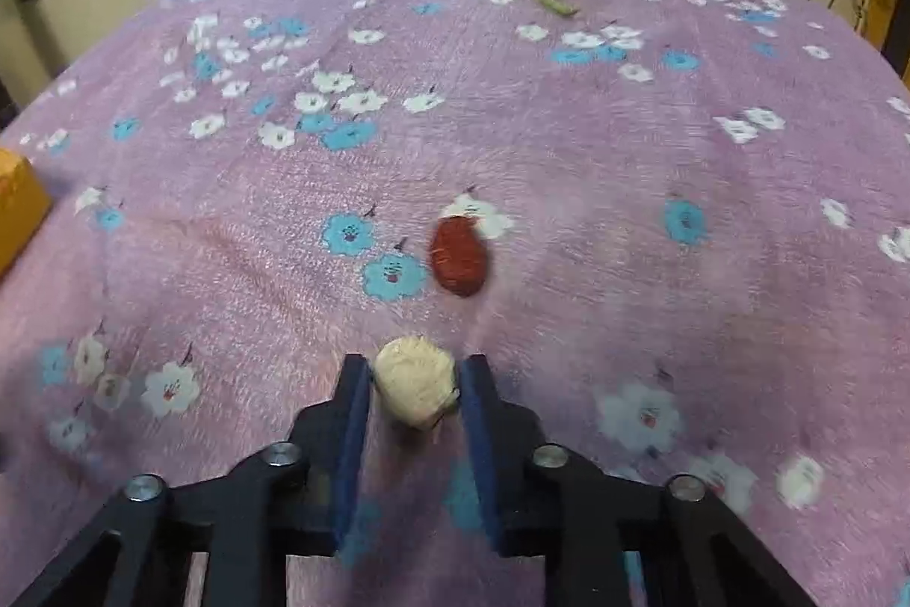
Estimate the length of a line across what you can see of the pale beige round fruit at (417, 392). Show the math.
Real span ~ 2.6 cm
Opposite edges: (408, 335), (424, 429)
Span in pixels = sqrt((424 - 408)**2 + (429 - 335)**2) = 95 px
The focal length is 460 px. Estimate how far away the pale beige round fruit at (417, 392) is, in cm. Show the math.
Distance from the camera = focal length * real span / span in pixels = 460 * 2.6 / 95 = 12.6 cm
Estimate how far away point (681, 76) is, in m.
0.229
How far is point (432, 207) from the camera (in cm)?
18.3
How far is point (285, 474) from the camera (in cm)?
7.2
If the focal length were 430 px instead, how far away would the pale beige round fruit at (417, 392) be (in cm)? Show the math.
Distance from the camera = focal length * real span / span in pixels = 430 * 2.6 / 95 = 11.8 cm
